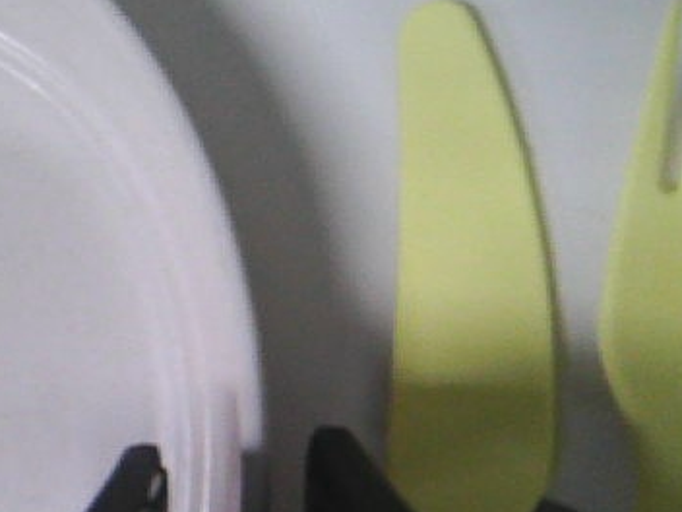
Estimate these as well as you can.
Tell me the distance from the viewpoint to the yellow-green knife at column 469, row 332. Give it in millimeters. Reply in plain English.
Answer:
The yellow-green knife at column 469, row 332 lies at roughly 134 millimeters from the camera.
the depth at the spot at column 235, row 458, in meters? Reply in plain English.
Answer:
The spot at column 235, row 458 is at a depth of 0.129 meters.
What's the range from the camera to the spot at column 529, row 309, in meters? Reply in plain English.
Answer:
From where the picture was taken, the spot at column 529, row 309 is about 0.132 meters away.
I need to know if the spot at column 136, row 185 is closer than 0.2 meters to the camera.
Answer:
yes
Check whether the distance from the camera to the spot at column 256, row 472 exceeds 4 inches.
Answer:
yes
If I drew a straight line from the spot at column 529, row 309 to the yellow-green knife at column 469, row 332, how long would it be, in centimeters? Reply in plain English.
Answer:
The real-world distance between the spot at column 529, row 309 and the yellow-green knife at column 469, row 332 is approximately 0.9 centimeters.
